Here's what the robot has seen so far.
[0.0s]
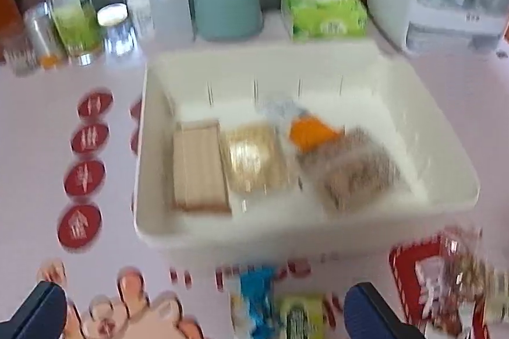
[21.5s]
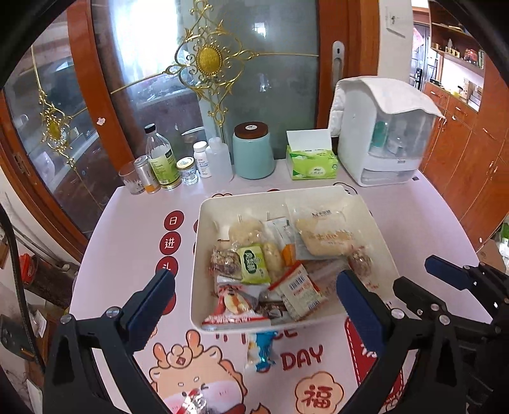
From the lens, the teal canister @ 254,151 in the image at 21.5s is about 0.468m away.
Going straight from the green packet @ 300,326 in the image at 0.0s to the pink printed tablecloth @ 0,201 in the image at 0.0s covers 0.394m.
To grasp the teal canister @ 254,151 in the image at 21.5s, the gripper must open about 0.102m.
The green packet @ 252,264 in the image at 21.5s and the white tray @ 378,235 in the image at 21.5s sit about 0.224m from each other.
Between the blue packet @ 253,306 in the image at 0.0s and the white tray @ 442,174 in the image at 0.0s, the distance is 0.239m.
